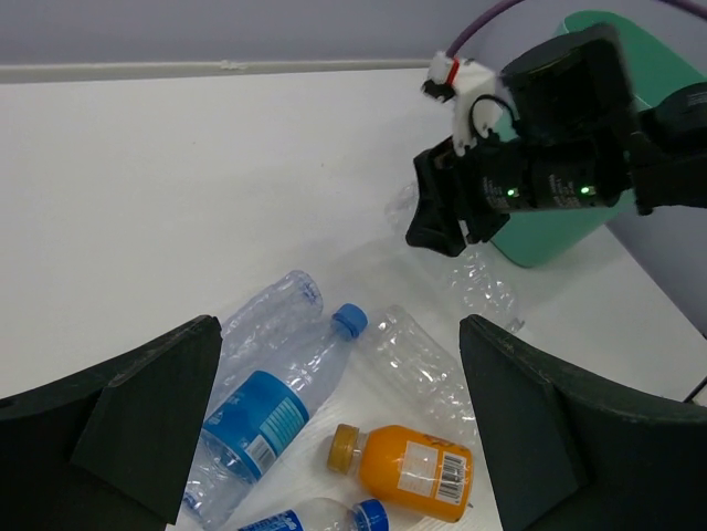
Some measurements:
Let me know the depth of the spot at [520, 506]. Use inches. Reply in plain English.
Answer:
From the viewpoint of this photo, the spot at [520, 506] is 3.8 in away.
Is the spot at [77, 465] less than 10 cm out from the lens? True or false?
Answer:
true
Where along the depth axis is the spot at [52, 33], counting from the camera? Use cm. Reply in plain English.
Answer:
Looking through the camera, the spot at [52, 33] is about 51.1 cm away.
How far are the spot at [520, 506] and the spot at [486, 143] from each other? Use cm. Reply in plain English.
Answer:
As the crow flies, the spot at [520, 506] to the spot at [486, 143] is 31.1 cm.
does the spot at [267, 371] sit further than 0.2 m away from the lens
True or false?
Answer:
true
